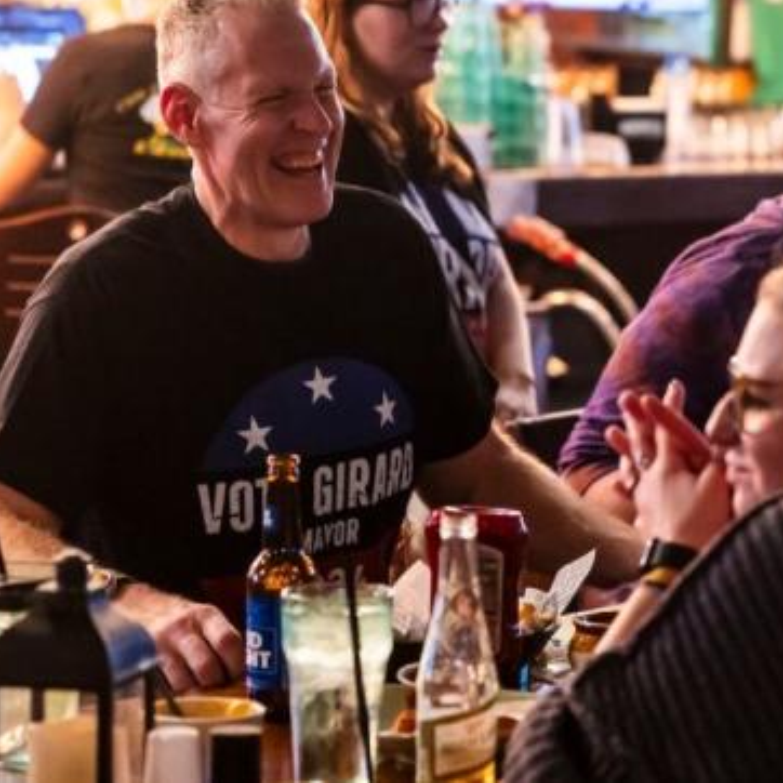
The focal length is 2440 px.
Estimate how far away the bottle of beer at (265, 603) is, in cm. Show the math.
Edge pixels: (299, 458), (258, 701)
True span: about 24.9 cm
Span in pixels = sqrt((299 - 258)^2 + (701 - 458)^2) = 246 px
Distance from the camera = focal length * true span / span in pixels = 2440 * 24.9 / 246 = 247.0 cm
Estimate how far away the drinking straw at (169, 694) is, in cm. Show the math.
Edge pixels: (154, 667), (177, 717)
True span: about 5.3 cm
Span in pixels = sqrt((177 - 154)^2 + (717 - 667)^2) = 55 px
Distance from the camera = focal length * true span / span in pixels = 2440 * 5.3 / 55 = 235.1 cm
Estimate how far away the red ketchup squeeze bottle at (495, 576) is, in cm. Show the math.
Edge pixels: (513, 510), (502, 679)
True span: about 17.7 cm
Span in pixels = sqrt((513 - 502)^2 + (679 - 510)^2) = 169 px
Distance from the camera = focal length * true span / span in pixels = 2440 * 17.7 / 169 = 255.6 cm
